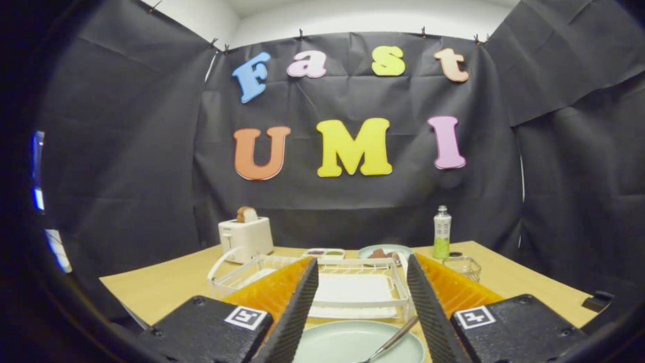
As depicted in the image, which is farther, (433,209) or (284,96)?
(284,96)

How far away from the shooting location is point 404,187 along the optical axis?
0.934 meters

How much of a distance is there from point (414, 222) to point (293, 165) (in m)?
0.630

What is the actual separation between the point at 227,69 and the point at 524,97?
5.567 feet

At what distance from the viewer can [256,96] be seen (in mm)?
1094

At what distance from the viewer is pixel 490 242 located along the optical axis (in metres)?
0.803

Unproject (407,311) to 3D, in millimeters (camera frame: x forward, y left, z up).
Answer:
(305, -134, -268)

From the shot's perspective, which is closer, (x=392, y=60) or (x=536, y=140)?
(x=536, y=140)

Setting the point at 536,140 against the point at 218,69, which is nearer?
the point at 536,140

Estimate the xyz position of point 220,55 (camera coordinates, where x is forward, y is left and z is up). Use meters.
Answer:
(1.121, 0.740, 0.921)

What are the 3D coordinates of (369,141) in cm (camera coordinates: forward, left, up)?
(98.8, -21.3, 21.0)

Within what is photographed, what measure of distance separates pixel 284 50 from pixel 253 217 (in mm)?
1085

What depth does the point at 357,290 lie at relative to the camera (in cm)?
46.9

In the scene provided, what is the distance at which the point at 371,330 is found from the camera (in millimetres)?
284

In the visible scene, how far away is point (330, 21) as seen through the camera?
1243mm

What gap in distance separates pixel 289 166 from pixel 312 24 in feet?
4.253

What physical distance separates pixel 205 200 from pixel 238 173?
0.832ft

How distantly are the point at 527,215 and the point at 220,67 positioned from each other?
1993mm

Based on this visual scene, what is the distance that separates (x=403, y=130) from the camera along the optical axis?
96.1 centimetres

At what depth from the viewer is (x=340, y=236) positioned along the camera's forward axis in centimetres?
97.5

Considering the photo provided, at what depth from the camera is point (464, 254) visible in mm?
599
